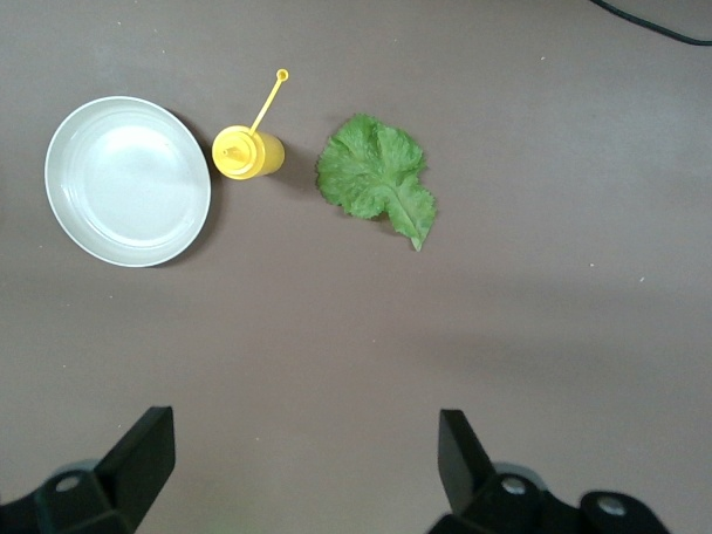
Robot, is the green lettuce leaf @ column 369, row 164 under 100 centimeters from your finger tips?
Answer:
yes
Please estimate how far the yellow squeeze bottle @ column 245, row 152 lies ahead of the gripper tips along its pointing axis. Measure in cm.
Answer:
The yellow squeeze bottle @ column 245, row 152: 24.2 centimeters.
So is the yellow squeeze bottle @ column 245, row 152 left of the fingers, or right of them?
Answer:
My answer: left.
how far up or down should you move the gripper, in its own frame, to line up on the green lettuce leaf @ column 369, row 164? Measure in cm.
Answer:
The up/down move of the end effector in its own frame that lines it up with the green lettuce leaf @ column 369, row 164 is 12.1 centimeters up.
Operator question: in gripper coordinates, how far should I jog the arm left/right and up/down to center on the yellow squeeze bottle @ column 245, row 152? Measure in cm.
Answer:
It's 6.9 centimeters to the left and 12.0 centimeters up.
